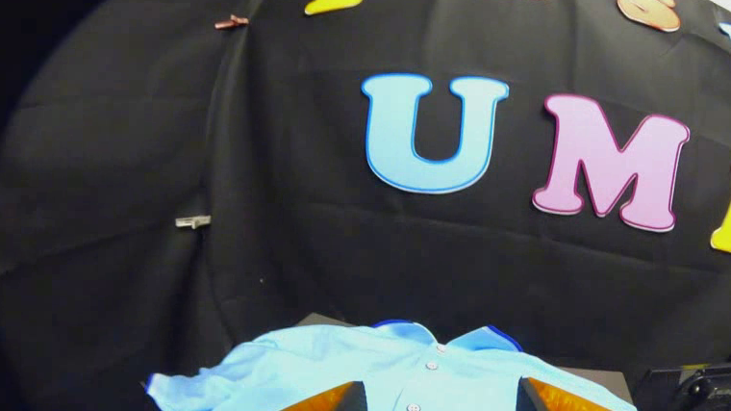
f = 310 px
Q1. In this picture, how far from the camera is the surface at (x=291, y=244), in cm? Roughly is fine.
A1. 89 centimetres.

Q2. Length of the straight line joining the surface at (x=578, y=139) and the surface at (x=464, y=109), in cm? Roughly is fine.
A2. 27 centimetres.

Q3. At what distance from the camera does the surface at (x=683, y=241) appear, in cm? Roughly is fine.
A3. 47 centimetres.

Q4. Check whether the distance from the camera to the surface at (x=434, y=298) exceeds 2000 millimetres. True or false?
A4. False.

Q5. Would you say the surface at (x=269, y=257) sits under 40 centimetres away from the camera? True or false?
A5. False.

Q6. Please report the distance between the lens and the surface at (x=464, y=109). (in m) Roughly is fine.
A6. 0.67 metres.

